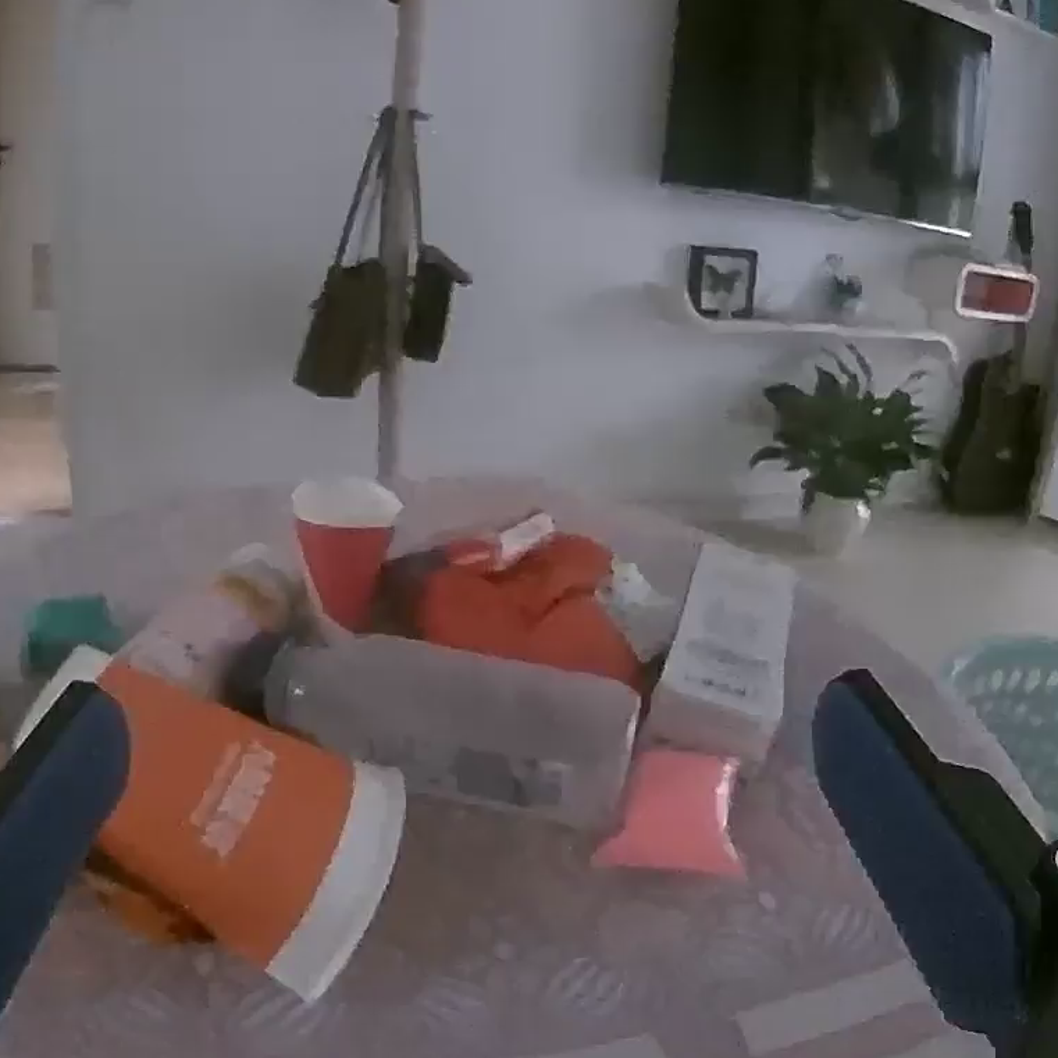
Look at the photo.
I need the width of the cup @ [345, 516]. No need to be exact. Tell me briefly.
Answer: The cup @ [345, 516]: about 4 centimetres.
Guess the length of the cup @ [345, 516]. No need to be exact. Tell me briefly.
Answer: Probably 6 centimetres.
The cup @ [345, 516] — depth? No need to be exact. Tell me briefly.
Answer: 38 centimetres.
